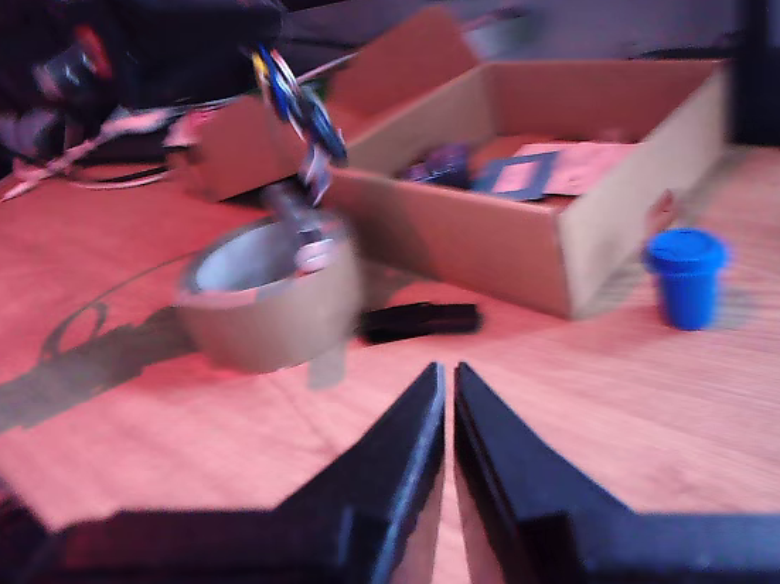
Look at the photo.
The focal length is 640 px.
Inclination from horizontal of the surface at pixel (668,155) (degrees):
88
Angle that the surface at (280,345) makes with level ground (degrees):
90
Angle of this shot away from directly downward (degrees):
57
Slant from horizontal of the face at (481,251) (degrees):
89
